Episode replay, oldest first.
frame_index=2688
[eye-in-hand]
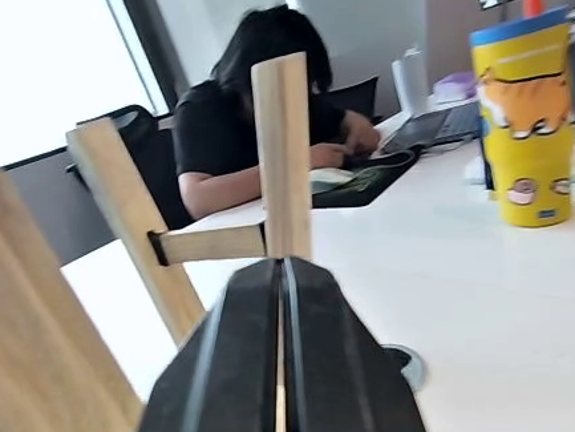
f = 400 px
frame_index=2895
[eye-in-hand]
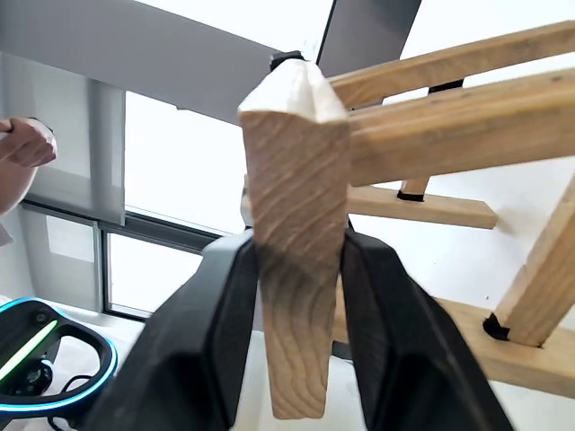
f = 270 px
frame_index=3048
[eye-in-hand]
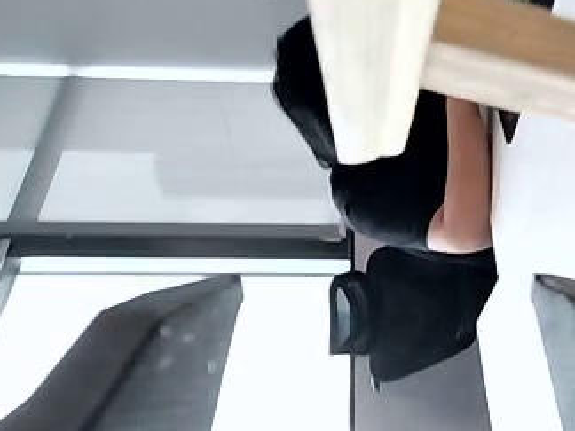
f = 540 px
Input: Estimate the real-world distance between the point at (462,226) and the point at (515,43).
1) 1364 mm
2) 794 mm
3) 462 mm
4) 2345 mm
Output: 2) 794 mm
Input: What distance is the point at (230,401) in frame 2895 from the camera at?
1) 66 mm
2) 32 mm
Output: 1) 66 mm
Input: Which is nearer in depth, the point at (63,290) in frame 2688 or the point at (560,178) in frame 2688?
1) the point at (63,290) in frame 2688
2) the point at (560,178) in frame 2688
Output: 1) the point at (63,290) in frame 2688
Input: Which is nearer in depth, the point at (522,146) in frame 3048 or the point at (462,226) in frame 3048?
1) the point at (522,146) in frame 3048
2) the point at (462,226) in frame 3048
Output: 1) the point at (522,146) in frame 3048
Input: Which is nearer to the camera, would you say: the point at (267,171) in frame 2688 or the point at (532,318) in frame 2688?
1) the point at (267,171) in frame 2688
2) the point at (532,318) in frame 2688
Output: 1) the point at (267,171) in frame 2688
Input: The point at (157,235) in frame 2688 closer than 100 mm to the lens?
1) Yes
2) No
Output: 2) No
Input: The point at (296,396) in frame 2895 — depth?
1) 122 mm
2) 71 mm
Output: 1) 122 mm
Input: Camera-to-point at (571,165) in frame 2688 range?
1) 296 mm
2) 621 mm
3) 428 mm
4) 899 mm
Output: 3) 428 mm
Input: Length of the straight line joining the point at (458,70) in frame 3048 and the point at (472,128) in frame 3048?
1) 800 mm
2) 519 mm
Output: 1) 800 mm
